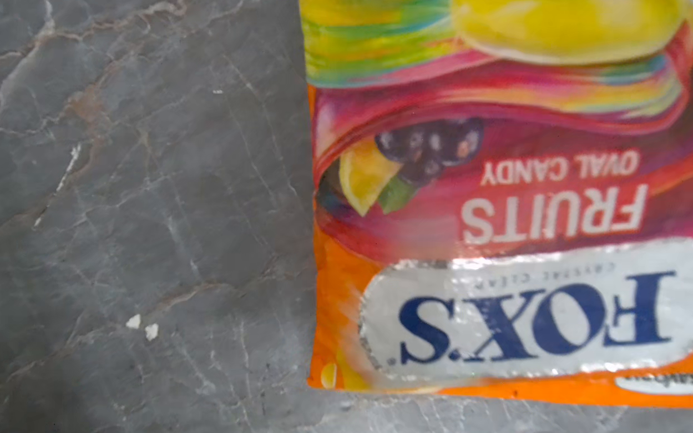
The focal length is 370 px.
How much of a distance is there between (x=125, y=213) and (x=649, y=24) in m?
0.160

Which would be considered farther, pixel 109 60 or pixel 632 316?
pixel 109 60

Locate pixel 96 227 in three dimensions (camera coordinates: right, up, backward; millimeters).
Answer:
(-90, -4, -134)

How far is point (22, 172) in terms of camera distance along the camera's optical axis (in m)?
0.136

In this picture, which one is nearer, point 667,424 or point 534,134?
point 534,134

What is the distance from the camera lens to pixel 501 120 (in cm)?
9.5

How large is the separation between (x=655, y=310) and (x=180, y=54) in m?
0.158

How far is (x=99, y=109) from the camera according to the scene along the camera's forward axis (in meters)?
0.133

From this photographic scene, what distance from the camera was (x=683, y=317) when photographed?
3.69 inches

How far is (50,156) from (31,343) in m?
0.066

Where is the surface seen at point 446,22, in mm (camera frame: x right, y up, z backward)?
(25, 44, -96)

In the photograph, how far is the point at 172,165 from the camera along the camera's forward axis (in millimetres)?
131

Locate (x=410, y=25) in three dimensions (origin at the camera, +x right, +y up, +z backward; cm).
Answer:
(1.6, 4.4, -9.7)

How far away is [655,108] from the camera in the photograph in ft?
0.302

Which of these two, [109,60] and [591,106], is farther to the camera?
[109,60]

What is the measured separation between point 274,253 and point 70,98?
0.288 ft

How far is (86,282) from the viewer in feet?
0.441

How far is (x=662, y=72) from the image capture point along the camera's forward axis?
0.092m

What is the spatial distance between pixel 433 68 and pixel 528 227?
0.045 meters

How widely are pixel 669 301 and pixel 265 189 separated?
0.391ft

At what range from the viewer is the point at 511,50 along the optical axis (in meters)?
0.094
